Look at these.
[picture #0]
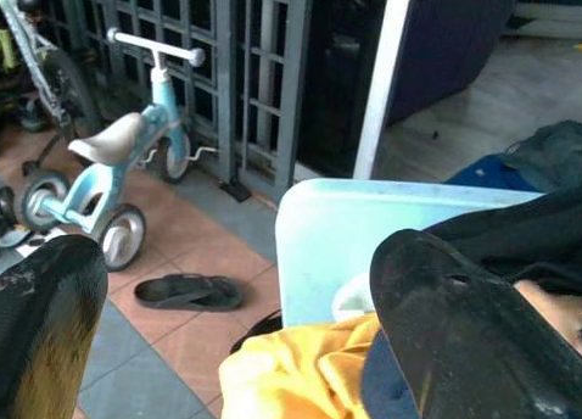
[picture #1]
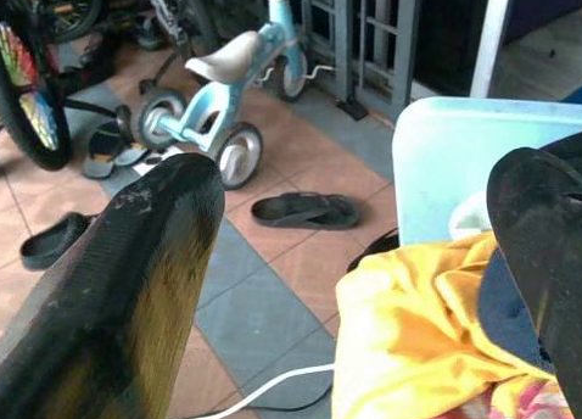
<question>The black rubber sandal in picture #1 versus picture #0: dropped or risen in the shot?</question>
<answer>risen</answer>
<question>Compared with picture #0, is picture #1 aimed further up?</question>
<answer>no</answer>
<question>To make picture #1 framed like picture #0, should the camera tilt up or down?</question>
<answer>up</answer>
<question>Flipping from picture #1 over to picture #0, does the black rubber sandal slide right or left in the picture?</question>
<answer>left</answer>
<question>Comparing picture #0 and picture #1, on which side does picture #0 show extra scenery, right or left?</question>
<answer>right</answer>
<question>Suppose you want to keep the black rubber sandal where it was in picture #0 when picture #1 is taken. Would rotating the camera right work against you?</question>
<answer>no</answer>
